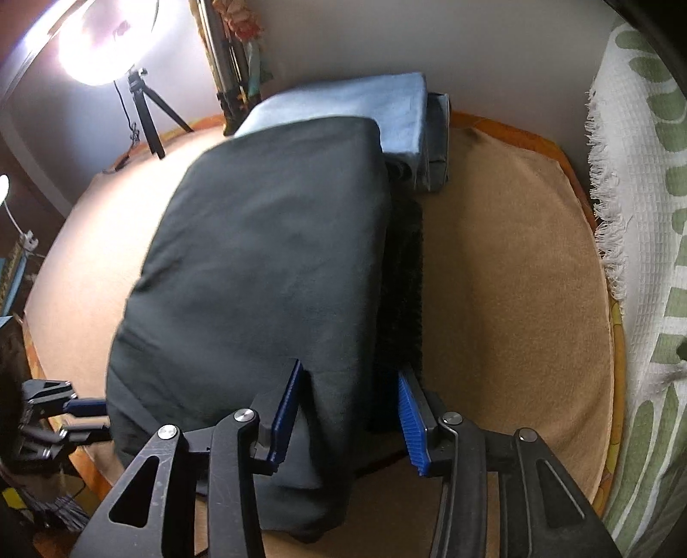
Give a pixel on the tan blanket, and its distance along the optical axis in inches. Answer "missing" if you can't see it. Answer: (507, 266), 7.0 in
Need to know how much deeper the surface at (481, 158) is than the surface at (271, 140). Answer: 2.3 in behind.
How long would a straight line from the surface at (430, 130) to the surface at (524, 425) be? Answer: Approximately 10.9 in.
Give the pixel coordinates of the folded light blue cloth. Answer "missing" if you can't see it. Answer: (356, 107)
dark pants visible? Write 1 for yes and 0 for no. Answer: 1
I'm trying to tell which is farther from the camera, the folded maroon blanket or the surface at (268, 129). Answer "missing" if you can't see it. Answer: missing
